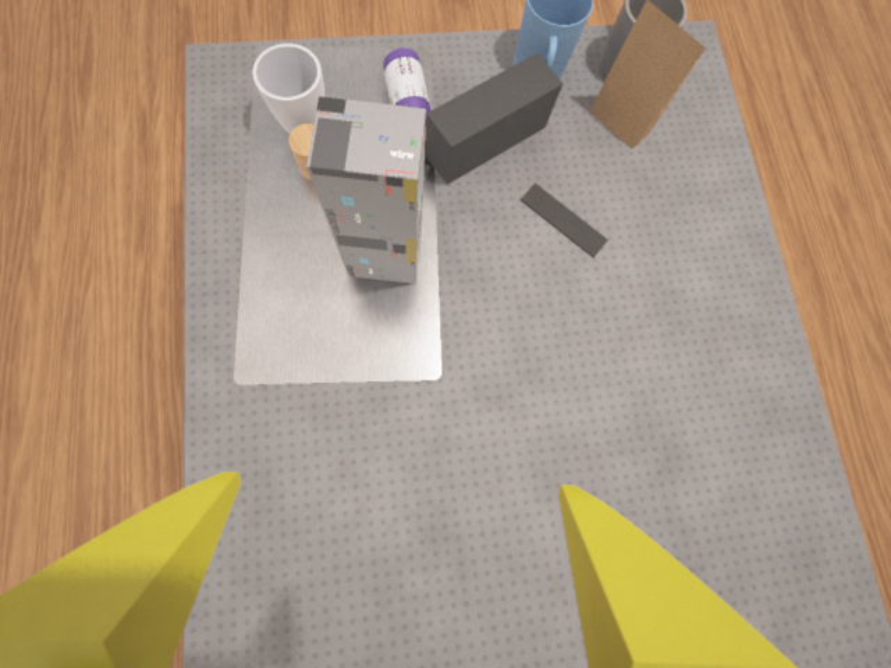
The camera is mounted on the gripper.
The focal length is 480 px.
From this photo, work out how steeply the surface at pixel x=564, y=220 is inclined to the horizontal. ~1°.
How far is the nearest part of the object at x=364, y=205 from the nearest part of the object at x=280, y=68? ~137 mm.
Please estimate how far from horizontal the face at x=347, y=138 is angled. ~0°.
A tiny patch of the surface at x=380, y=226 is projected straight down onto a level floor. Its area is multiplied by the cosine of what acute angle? ~90°.
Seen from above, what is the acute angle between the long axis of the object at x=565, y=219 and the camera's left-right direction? ~40°.
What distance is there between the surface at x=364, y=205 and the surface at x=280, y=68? ~318 mm.
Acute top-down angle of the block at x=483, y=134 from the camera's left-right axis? ~34°.
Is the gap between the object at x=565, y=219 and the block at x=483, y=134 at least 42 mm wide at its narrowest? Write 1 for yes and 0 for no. 1
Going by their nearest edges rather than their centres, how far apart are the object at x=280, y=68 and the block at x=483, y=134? ~134 mm.
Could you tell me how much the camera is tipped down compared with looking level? ~76°.
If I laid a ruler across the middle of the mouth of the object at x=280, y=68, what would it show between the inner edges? ~73 mm.
